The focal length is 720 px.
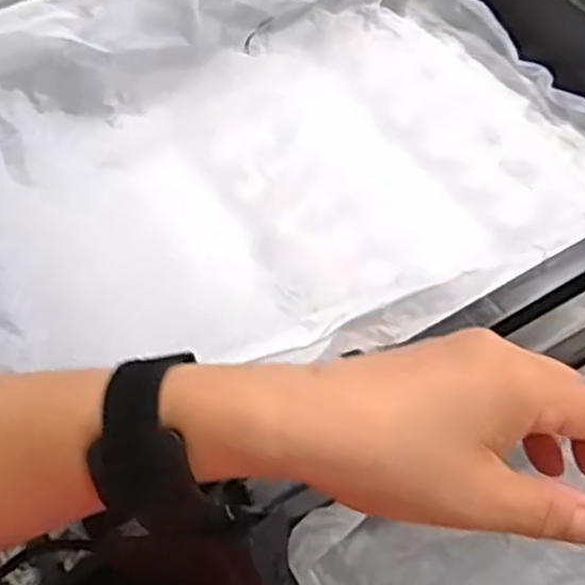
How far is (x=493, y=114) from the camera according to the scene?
51.7 centimetres

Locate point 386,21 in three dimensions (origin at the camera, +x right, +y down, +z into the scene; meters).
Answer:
(0.069, -0.204, 0.553)

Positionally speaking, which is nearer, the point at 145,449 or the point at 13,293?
the point at 145,449

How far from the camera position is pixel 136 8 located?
433 millimetres

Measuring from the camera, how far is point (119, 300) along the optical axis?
384mm

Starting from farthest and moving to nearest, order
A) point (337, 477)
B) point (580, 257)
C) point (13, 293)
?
point (580, 257) > point (13, 293) > point (337, 477)

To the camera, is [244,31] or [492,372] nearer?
[492,372]

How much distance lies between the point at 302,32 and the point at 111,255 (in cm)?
23.5

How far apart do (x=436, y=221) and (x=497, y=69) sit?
14.3cm

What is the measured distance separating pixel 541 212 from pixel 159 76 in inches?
10.25

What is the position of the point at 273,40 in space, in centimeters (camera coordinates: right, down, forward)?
(-1.5, -18.3, 51.9)

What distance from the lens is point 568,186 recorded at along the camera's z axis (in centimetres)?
49.4

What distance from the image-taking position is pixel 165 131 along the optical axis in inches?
18.44

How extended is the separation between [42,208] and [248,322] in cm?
13.6

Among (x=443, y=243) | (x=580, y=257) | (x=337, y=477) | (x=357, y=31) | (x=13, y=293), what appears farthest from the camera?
(x=357, y=31)

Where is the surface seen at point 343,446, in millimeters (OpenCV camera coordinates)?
(14, 47, 223)

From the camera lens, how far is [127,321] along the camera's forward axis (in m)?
0.379

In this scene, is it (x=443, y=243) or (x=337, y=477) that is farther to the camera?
(x=443, y=243)

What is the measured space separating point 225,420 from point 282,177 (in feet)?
0.900

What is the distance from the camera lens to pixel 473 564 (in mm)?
400

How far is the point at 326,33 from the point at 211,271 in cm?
21.8

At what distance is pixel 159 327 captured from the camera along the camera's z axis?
1.268ft

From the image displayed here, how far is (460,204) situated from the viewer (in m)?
0.480
